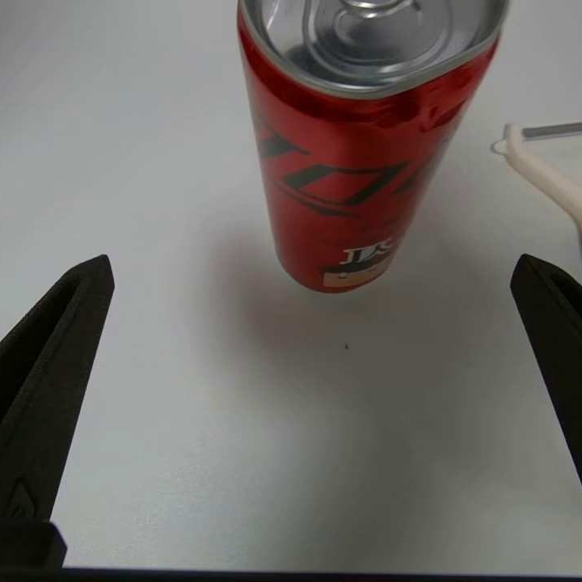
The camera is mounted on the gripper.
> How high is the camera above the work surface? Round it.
It's 24 cm up.
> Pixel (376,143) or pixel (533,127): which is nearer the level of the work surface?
Pixel (533,127) is lower.
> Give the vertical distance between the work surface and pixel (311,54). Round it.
It's 15 cm up.
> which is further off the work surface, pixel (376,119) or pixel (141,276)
Pixel (376,119) is higher.
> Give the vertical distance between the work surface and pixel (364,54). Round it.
It's 15 cm up.
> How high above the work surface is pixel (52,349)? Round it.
It's 15 cm up.
